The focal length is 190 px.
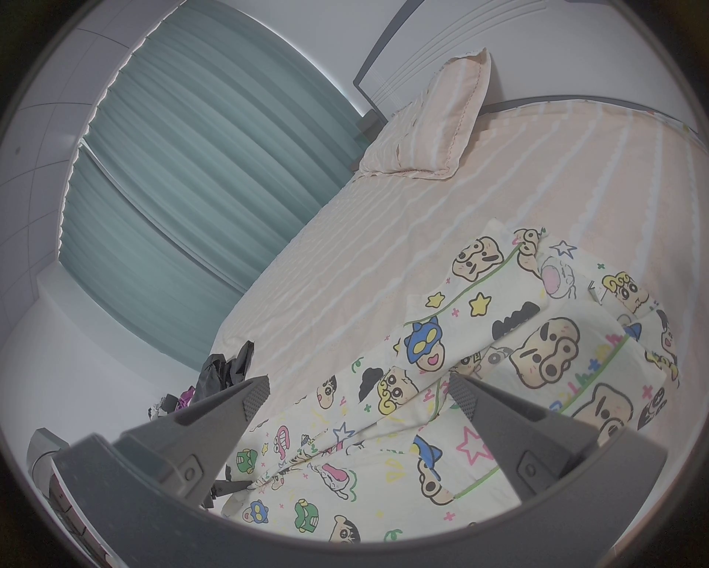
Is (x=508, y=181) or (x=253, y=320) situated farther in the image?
(x=253, y=320)

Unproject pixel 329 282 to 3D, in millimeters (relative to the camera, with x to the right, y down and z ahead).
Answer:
(-56, -4, 437)

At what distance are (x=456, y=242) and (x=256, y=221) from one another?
5.023 feet

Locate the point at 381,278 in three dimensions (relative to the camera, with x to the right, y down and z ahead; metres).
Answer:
(0.045, -0.010, 0.314)

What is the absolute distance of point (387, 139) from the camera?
63.5 cm

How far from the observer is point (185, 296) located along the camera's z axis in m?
1.511

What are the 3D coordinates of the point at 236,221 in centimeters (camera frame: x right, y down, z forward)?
(-94.1, -50.3, 133.8)

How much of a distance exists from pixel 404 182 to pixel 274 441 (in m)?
0.645

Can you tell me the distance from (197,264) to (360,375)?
185.8 centimetres

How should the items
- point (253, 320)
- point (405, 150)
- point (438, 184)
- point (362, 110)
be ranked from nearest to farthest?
point (438, 184), point (405, 150), point (253, 320), point (362, 110)

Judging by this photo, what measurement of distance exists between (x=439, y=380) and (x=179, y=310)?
236.8cm

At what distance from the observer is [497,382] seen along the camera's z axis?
0.405ft

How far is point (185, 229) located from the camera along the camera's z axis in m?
1.227

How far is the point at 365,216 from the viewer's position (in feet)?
1.740

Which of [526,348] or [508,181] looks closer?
[526,348]

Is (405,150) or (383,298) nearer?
(383,298)

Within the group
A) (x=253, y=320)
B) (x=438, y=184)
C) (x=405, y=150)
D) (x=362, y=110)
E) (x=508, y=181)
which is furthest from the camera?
(x=362, y=110)

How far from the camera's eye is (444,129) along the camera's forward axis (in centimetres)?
35.0

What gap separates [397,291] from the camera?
0.888ft

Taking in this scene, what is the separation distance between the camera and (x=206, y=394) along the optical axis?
1.449 feet

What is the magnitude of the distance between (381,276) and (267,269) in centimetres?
112.4

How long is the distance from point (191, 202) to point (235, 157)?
504 mm

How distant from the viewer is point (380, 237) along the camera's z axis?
1.297ft
